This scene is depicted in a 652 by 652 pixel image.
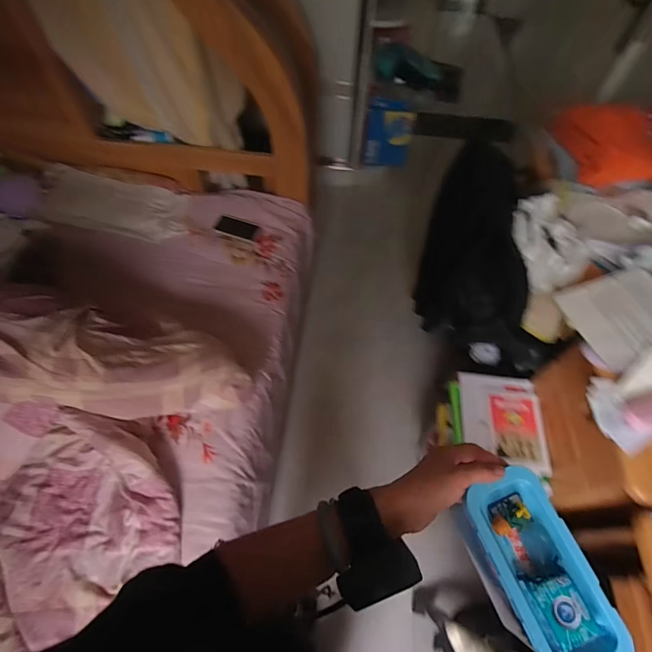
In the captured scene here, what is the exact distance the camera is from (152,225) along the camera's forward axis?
1375mm

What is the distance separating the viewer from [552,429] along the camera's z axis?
3.139ft

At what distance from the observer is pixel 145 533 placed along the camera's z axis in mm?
854

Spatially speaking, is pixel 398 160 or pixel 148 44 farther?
pixel 398 160

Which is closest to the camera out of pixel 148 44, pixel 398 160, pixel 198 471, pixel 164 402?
pixel 164 402

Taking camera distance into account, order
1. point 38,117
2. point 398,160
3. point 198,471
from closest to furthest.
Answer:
point 198,471, point 38,117, point 398,160

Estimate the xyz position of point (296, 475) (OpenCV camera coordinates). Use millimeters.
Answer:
(-113, 574, 1437)

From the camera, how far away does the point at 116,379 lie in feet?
2.60

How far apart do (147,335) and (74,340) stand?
0.24 m

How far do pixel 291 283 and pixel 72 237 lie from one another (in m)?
0.80

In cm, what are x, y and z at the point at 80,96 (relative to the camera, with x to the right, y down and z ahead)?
(-81.0, -75.8, 123.7)

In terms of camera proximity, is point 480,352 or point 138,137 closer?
point 480,352

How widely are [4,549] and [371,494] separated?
938 mm

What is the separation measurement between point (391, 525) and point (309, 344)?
1.27m

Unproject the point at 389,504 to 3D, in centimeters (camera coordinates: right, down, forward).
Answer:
(6.0, 16.8, 35.3)

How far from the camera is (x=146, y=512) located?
2.811ft

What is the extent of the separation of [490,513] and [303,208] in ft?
4.14

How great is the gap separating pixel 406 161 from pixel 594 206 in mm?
1061

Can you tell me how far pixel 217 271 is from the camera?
4.189 feet

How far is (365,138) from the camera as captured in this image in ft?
6.33

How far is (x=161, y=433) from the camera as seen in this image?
100.1 centimetres

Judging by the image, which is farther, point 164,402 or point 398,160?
point 398,160

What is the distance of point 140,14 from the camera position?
101.4 cm
